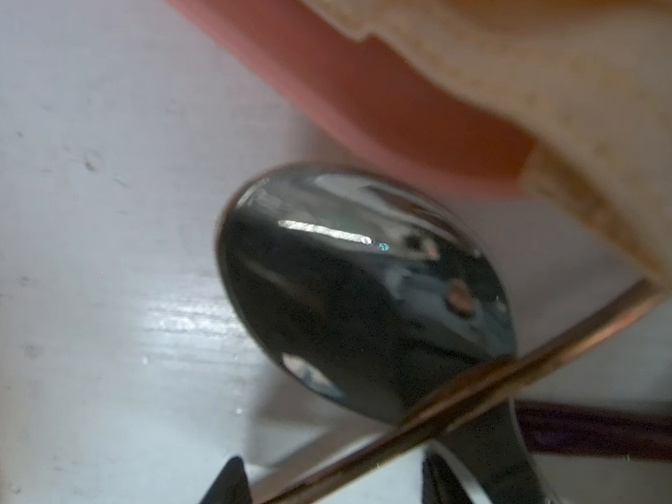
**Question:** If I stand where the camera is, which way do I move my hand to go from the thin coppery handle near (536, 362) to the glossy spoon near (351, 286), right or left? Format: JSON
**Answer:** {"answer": "left"}

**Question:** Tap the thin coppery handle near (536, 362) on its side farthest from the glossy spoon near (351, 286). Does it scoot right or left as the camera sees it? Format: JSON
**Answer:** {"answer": "left"}

